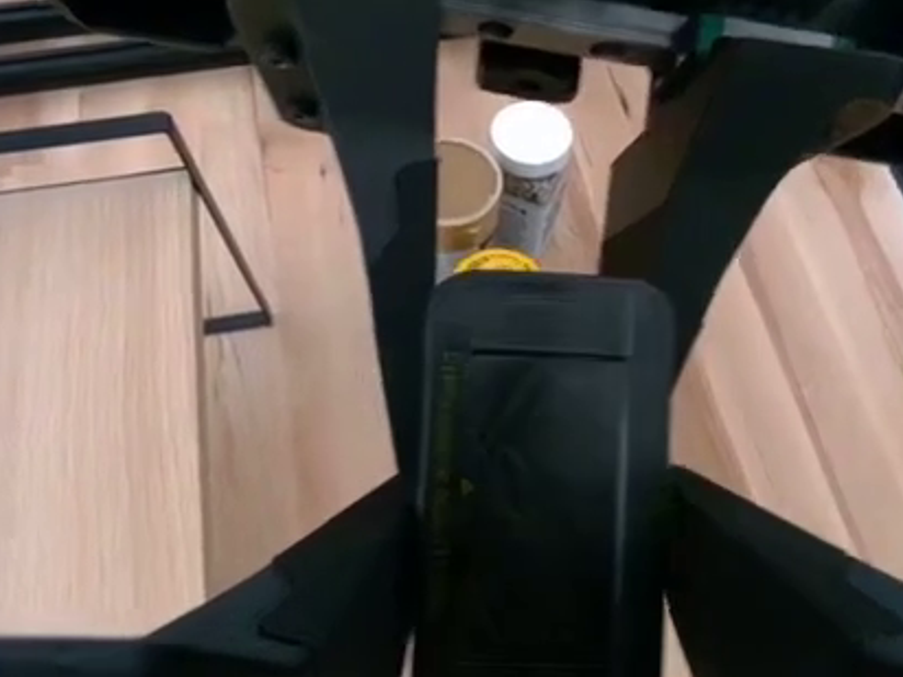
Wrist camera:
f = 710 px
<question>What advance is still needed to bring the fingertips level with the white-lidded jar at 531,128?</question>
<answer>That'd be 0.31 meters.</answer>
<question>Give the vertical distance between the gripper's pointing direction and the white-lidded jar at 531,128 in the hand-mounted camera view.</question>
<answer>Move 0.05 meters up.</answer>
